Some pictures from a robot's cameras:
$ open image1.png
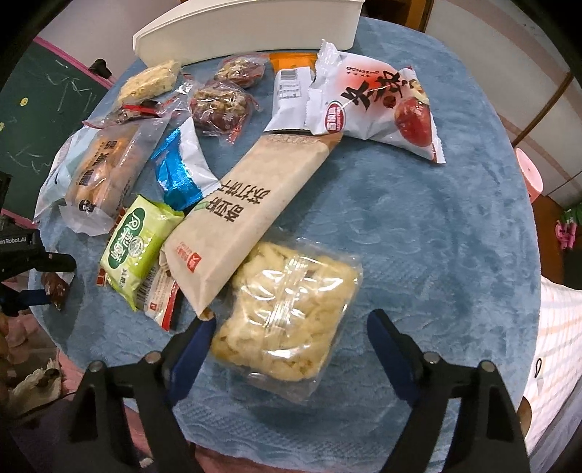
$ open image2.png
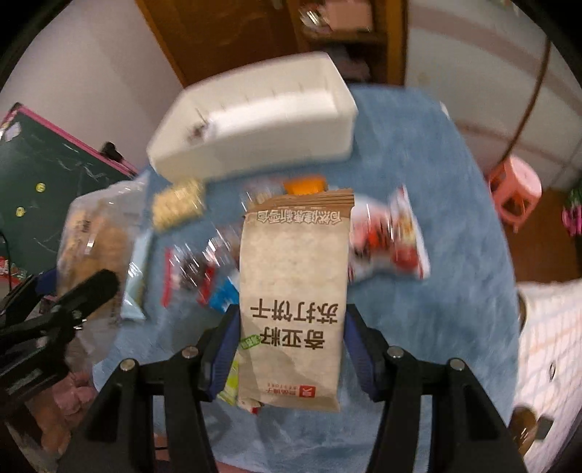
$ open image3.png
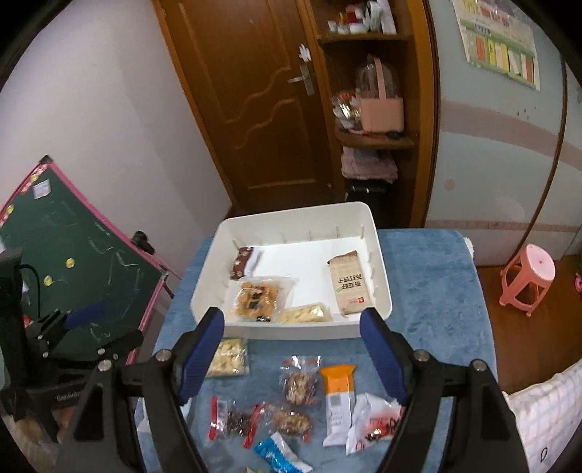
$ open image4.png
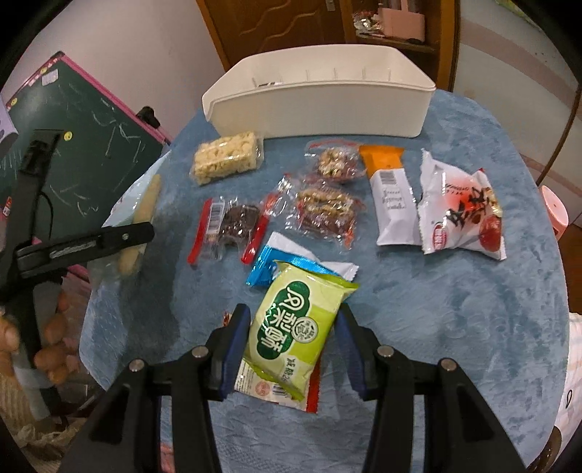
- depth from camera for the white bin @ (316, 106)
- 9 inches
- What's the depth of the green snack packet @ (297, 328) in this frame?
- 4 inches
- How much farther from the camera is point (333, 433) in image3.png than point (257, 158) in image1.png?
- 4 inches
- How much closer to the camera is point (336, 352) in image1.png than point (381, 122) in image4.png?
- 5 inches
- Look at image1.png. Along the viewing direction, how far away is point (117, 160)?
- 5 inches
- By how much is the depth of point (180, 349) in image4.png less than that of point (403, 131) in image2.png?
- 5 inches
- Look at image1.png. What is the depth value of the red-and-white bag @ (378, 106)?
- 5 inches
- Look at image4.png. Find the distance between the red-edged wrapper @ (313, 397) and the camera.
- 6 inches
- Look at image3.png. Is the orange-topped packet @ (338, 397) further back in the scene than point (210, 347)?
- yes
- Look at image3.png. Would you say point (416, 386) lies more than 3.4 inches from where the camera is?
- no
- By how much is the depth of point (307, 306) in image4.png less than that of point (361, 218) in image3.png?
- 13 inches
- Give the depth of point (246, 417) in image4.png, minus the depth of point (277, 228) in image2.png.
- 1 inch
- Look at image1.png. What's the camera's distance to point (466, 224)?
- 5 inches
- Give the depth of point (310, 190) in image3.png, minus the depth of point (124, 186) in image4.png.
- 43 inches
